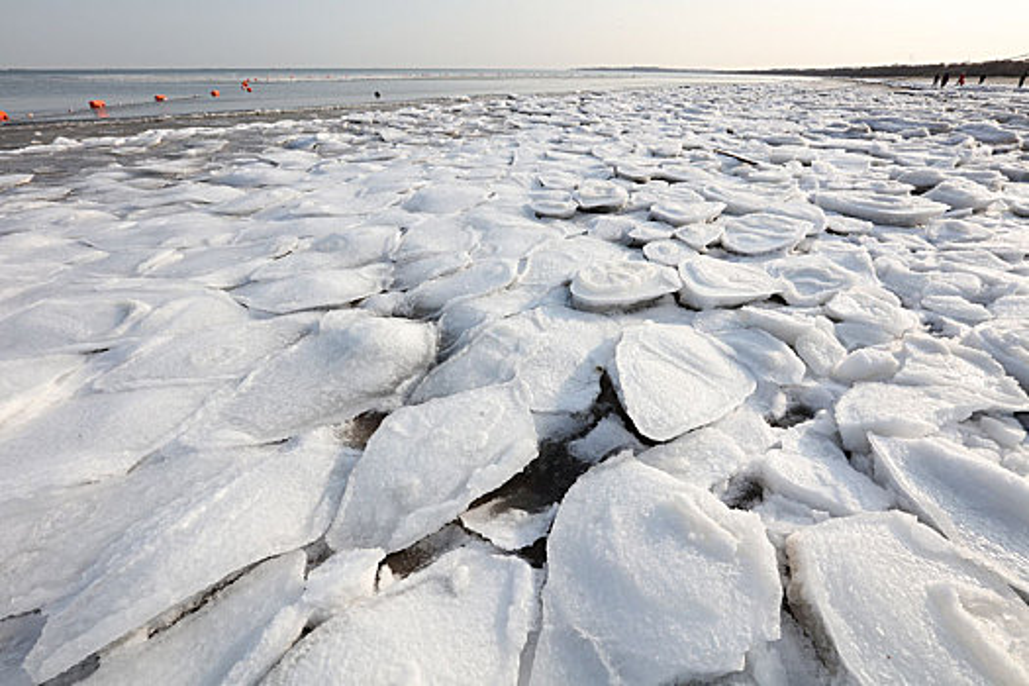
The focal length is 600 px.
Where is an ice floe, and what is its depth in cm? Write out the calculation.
Location: (434, 465)
Endpoints: (328, 539), (526, 400)
Span in pixels = √((526 − 328)² + (539 − 400)²) = 242 px
Real span ≈ 85.4 cm
Distance from the camera = focal length × real span ÷ span in pixels = 600 × 85.4 ÷ 242 = 211.7 cm
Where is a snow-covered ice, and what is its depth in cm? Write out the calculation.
Location: (677, 379)
Endpoints: (614, 365), (749, 394)
Span in pixels = √((749 − 614)² + (394 − 365)²) = 138 px
Real span ≈ 58.0 cm
Distance from the camera = focal length × real span ÷ span in pixels = 600 × 58.0 ÷ 138 = 252.2 cm
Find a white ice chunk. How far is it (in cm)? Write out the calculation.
Location: (332, 375)
Endpoints: (216, 426), (434, 332)
Span in pixels = √((434 − 216)² + (426 − 332)²) = 237 px
Real span ≈ 103.9 cm
Distance from the camera = focal length × real span ÷ span in pixels = 600 × 103.9 ÷ 237 = 263.0 cm
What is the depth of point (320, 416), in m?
2.438
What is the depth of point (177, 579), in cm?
173.0
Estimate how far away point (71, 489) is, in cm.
210.8
